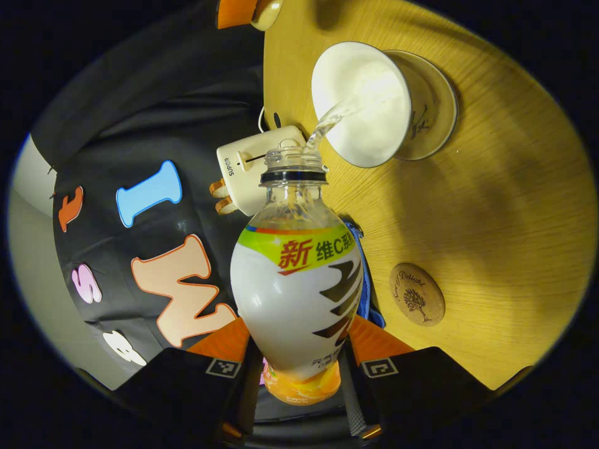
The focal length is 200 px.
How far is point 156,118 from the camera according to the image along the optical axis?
0.51 meters

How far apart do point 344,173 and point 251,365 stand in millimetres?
262

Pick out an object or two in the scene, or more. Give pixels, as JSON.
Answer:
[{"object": "wooden desk", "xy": [501, 206]}, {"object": "open teacup", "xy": [362, 103]}, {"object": "tipped water bottle", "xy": [297, 274]}, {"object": "round coaster", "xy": [417, 294]}]

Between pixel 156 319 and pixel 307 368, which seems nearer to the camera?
pixel 307 368

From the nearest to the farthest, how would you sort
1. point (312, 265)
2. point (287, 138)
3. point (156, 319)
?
point (312, 265) → point (287, 138) → point (156, 319)

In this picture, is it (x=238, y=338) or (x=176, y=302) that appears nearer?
(x=238, y=338)

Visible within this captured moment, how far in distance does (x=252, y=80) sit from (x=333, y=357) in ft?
2.86

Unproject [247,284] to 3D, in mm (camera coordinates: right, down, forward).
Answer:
(-21, 27, 75)

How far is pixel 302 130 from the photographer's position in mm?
350

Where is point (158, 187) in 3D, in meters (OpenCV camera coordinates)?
(-0.473, -0.144, 0.541)

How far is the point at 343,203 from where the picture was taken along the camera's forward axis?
11.64 inches

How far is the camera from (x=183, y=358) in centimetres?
6.1

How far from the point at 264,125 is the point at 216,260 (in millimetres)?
541

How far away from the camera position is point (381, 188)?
19.7 cm

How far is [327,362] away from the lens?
0.09m

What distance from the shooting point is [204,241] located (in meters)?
0.59

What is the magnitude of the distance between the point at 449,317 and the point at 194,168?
0.74m

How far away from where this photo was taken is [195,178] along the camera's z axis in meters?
0.58
